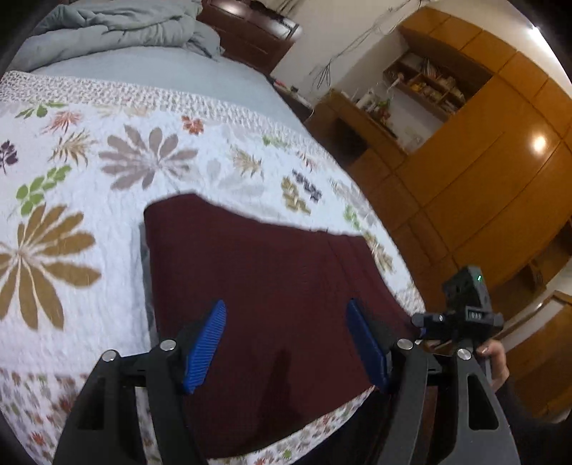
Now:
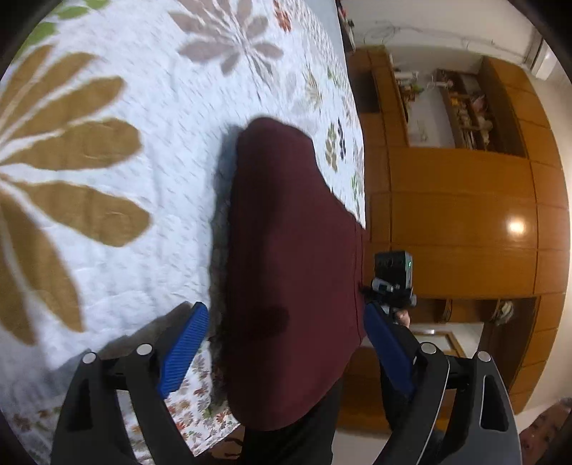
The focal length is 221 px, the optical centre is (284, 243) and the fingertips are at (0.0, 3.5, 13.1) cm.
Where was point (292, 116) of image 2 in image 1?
[219, 191]
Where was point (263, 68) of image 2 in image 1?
[179, 170]
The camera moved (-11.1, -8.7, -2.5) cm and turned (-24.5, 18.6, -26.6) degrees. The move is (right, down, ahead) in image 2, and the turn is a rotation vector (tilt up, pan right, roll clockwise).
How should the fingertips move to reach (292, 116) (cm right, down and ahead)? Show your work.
Same point in image 1: (219, 191)
Lens distortion: too large to triangulate
Estimated depth ~ 22.6 cm
Right of the camera ~ 0.9 cm
Down from the camera ~ -14.9 cm
Offset = (right, down, depth) - fingertips = (0.9, -14.9, 22.6) - (0.0, 3.5, 13.1) = (0.9, -18.4, 9.5) cm
Would the fingertips close on that exact spot? no
